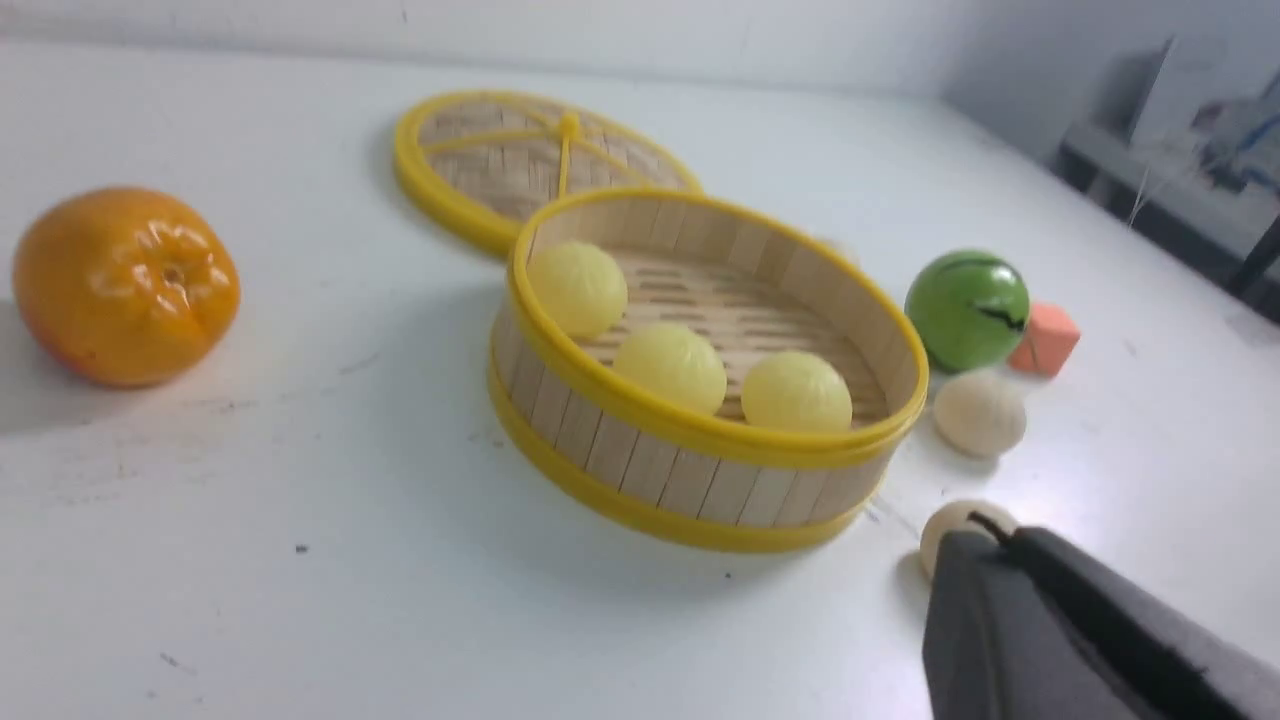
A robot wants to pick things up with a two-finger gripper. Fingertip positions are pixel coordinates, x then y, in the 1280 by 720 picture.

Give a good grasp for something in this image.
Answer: [[901, 395], [1041, 457]]

